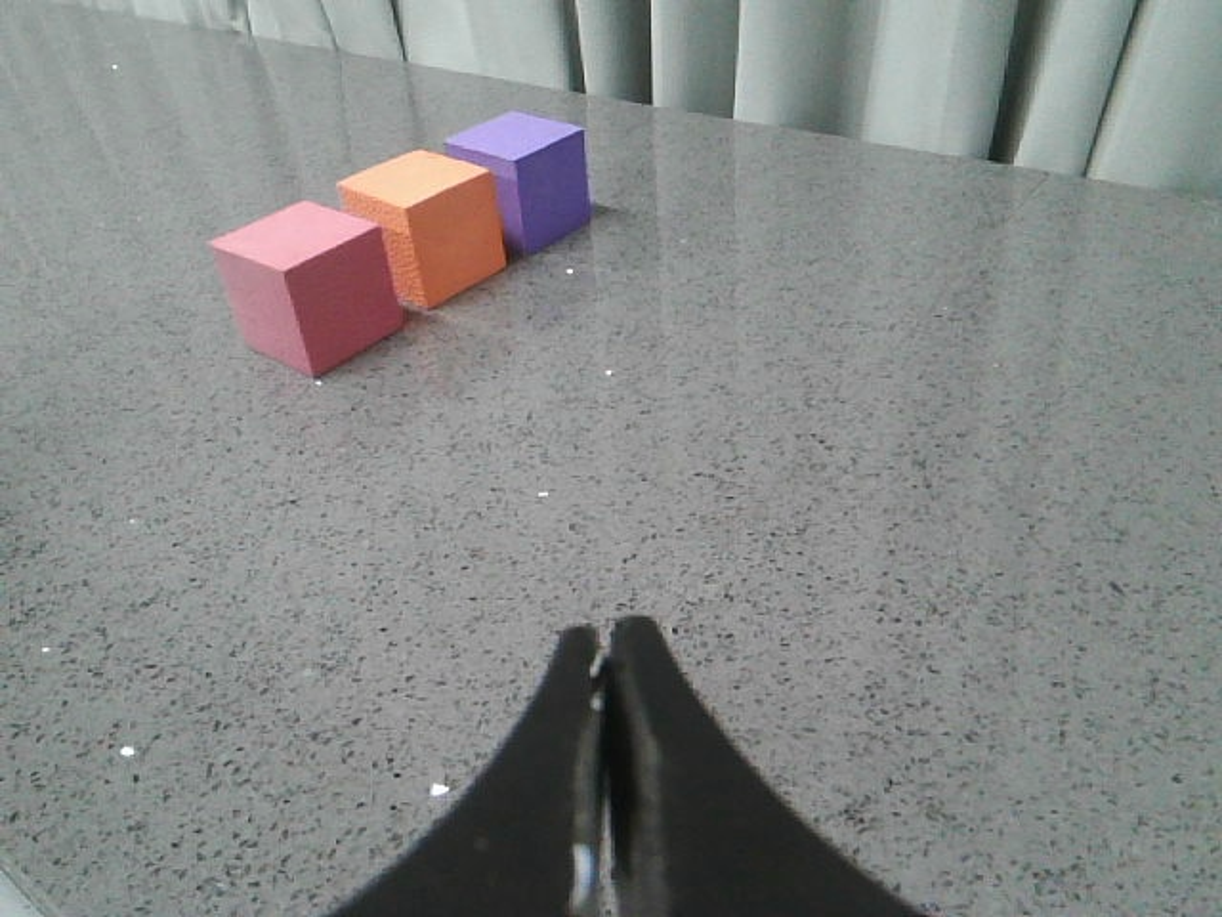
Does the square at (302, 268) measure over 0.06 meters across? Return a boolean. true
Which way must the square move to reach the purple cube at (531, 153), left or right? right
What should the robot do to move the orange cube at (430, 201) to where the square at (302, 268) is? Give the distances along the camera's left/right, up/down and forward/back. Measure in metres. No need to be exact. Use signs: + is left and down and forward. (0.05, 0.04, -0.05)
